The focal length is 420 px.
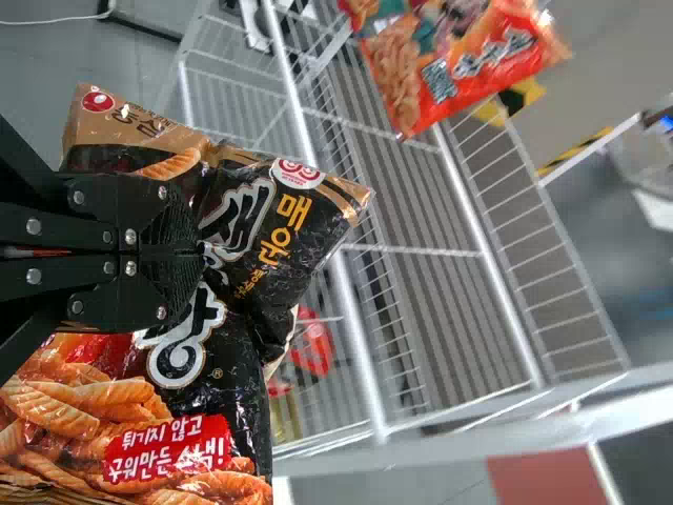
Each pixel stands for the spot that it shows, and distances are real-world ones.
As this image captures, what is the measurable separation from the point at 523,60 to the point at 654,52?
1504 mm

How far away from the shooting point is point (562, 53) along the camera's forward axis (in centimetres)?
47.5

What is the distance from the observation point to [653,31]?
4.629 feet

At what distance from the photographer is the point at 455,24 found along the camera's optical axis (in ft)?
1.65

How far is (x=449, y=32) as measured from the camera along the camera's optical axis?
1.663 ft

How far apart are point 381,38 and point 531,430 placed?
0.51m

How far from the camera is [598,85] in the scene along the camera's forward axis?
164.5cm

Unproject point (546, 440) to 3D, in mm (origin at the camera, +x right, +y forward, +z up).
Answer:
(113, 227, -105)

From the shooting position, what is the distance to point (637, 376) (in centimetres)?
39.6

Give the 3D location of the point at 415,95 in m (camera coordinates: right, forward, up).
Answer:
(0.094, 0.523, 0.196)

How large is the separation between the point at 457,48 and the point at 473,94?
2.28 inches

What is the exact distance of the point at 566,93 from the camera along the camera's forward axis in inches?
64.68

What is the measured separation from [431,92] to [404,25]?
4.26 inches

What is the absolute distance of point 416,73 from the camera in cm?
52.2

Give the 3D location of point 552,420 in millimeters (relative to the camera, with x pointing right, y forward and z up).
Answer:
(117, 227, -94)

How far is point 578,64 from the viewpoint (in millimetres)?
1499
